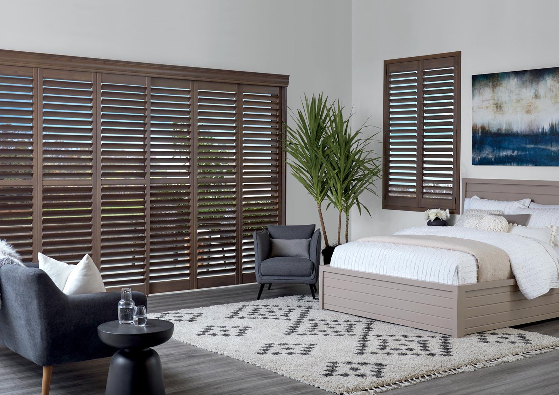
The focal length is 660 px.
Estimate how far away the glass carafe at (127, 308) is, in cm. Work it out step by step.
Edge pixels: (126, 288), (126, 324)
Real span: about 18.8 cm
Span in pixels = 324 - 288 = 36 px
Depth = focal length * real span / span in pixels = 660 * 18.8 / 36 = 344.7 cm
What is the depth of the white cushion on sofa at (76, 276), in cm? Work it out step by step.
Edge pixels: (39, 267), (98, 269)
Real span: about 34.5 cm
Span in pixels = sqrt((98 - 39)^2 + (269 - 267)^2) = 59 px
Depth = focal length * real span / span in pixels = 660 * 34.5 / 59 = 385.9 cm
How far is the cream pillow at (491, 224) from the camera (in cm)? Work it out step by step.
Edge pixels: (479, 222), (509, 226)
Real span: about 26.9 cm
Span in pixels = sqrt((509 - 479)^2 + (226 - 222)^2) = 30 px
Depth = focal length * real span / span in pixels = 660 * 26.9 / 30 = 591.8 cm
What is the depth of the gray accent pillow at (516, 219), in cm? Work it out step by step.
Edge pixels: (497, 215), (530, 214)
Real span: about 29.1 cm
Span in pixels = sqrt((530 - 497)^2 + (215 - 214)^2) = 33 px
Depth = focal length * real span / span in pixels = 660 * 29.1 / 33 = 582.0 cm
